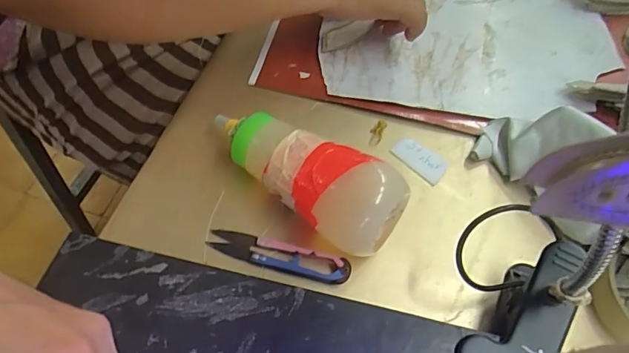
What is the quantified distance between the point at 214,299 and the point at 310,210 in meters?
0.08

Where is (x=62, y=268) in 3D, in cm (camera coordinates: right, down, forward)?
(-15.3, 5.6, 27.7)

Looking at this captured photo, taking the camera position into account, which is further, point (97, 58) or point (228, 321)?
point (97, 58)

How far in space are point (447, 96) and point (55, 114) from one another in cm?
40.3

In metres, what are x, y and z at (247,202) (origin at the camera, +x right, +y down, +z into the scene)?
(-0.050, 0.019, 0.340)

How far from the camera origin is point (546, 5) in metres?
0.53

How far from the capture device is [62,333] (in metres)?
0.20

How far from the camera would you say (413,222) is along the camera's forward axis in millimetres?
350

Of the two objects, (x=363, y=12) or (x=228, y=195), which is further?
(x=363, y=12)

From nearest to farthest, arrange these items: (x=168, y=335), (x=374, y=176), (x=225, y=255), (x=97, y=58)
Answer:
(x=168, y=335) < (x=374, y=176) < (x=225, y=255) < (x=97, y=58)

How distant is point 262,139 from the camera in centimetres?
33.0

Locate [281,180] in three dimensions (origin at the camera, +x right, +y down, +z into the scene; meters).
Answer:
(-0.022, 0.003, 0.309)

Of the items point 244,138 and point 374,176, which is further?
point 244,138

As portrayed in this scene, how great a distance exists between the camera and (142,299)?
0.888 ft

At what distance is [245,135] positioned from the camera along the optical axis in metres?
0.34

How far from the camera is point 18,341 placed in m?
0.19

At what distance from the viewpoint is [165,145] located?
0.37m

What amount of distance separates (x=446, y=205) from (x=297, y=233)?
0.407 ft

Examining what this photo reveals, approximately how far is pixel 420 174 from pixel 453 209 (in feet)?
0.13

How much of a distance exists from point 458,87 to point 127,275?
33.0 cm

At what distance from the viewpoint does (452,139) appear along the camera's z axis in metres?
0.40

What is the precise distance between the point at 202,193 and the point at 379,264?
5.55 inches

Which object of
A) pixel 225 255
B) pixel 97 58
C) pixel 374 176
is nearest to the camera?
pixel 374 176
